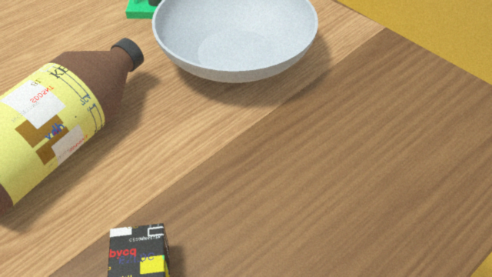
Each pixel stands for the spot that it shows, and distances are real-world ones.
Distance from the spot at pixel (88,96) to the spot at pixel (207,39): 17.2 cm
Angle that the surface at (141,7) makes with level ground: 1 degree
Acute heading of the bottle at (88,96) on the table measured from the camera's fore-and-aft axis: 32 degrees
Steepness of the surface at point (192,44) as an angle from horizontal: 30 degrees
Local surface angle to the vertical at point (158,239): 87 degrees
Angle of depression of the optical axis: 48 degrees
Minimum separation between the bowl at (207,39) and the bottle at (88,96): 1.7 cm
